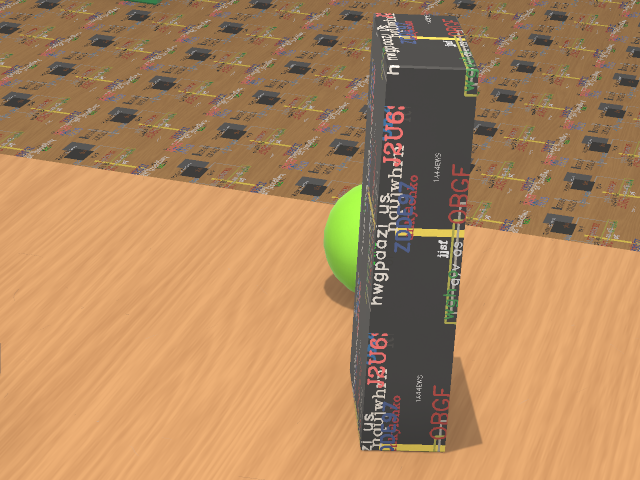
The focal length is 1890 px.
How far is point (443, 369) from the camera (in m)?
0.83
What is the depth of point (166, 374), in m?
0.90
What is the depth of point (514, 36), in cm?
372.0
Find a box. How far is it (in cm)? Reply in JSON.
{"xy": [411, 229], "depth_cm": 80.0}
